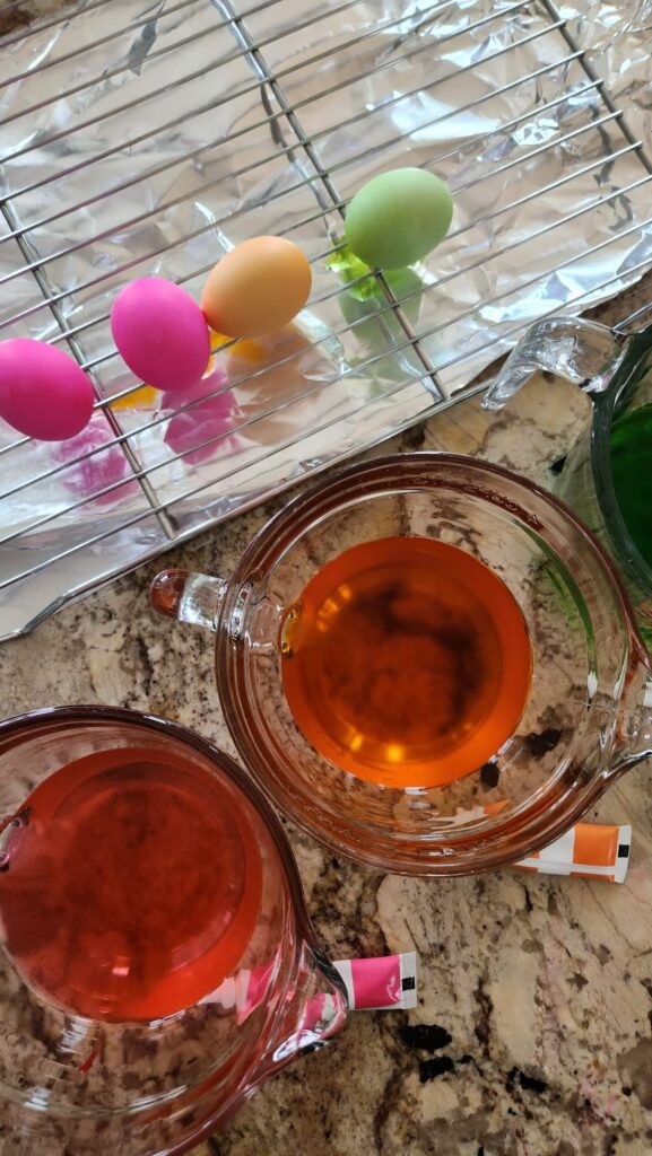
Work out how far the green dyed egg seen at (399, 218) is from the camera's viewpoint. Measure in mm.
508 millimeters
If I'm looking through this camera, how far away is the measuring cup handle seen at (559, 357)? Measure in mm.
460 millimeters
From the camera, how far is the orange dyed egg seen at (257, 287)? Measure in mm.
503 millimeters
Work out how far the dyed egg seen at (161, 333) is from the camera's viewpoint. Measure in mm.
496 millimeters
the point at (372, 815) or the point at (644, 81) nearer to camera
The point at (372, 815)
Under 300 millimeters from the camera, the point at (96, 315)? Yes or no?
No
What's the z-distance of the point at (373, 397) from the camera? Measure in mm.
540 millimeters
If I drew a straight line from the orange dyed egg seen at (257, 287) to the green dyed egg seen at (399, 218), how long would it be? Measure in mm.
72 millimeters
